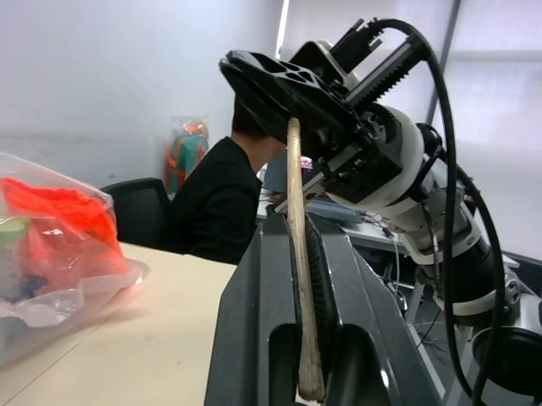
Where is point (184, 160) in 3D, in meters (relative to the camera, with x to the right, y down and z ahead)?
(-0.274, -0.141, 1.095)

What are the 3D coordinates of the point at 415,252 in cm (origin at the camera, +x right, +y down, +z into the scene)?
(12.6, 4.2, 27.8)

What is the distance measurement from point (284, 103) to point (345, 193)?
0.083 metres

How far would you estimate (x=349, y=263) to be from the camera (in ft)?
0.227

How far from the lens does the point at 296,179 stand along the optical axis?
10.6cm

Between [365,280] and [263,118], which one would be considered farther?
[263,118]

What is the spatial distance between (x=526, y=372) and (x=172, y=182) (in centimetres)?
102.8

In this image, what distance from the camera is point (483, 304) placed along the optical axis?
27.1 centimetres

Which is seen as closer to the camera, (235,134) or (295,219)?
(295,219)

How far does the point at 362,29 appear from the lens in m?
0.201

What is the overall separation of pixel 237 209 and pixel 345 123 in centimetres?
71.5

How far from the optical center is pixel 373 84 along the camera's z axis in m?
0.183

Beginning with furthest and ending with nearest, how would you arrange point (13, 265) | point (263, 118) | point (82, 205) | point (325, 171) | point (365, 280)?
point (82, 205)
point (13, 265)
point (325, 171)
point (263, 118)
point (365, 280)

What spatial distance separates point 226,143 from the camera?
0.906m

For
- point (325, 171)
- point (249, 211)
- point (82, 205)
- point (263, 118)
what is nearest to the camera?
point (263, 118)

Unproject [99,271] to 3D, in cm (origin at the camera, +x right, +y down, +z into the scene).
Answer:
(-21.9, 9.0, 43.1)

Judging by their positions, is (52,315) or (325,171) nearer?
(325,171)

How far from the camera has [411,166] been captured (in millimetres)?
195

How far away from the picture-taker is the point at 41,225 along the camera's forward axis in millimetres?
369

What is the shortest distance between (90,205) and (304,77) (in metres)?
0.369

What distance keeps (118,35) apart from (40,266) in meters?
0.710

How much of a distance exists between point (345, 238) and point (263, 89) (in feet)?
0.277

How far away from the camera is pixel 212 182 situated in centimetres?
88.2
